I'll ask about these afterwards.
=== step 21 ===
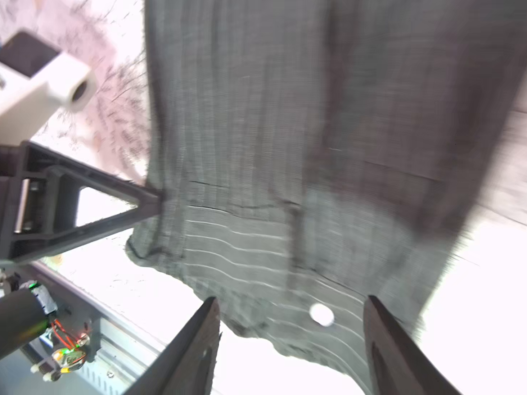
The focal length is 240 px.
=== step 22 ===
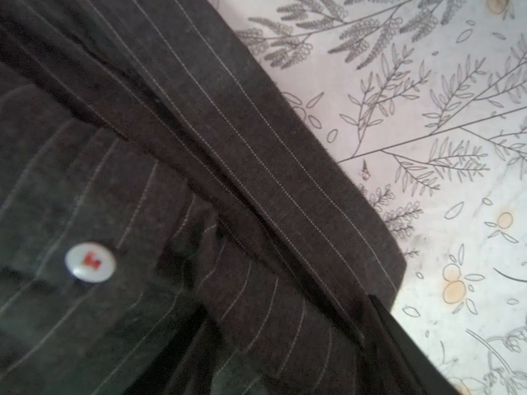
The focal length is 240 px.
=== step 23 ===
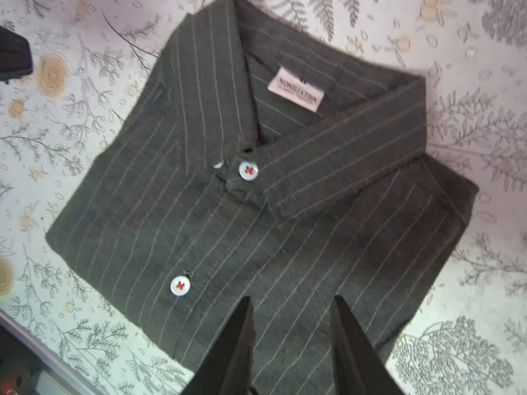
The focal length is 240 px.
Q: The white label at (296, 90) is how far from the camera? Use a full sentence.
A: The white label at (296, 90) appears at a camera distance of 6.1 inches.
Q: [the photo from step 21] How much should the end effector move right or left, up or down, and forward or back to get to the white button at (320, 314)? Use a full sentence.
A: Reaching the white button at (320, 314) means the fingers travel 0.9 inches right, 2.8 inches down and 1.9 inches forward.
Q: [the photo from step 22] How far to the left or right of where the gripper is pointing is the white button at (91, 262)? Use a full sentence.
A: The side offset from the fingertips to the white button at (91, 262) works out to 2.0 inches left.
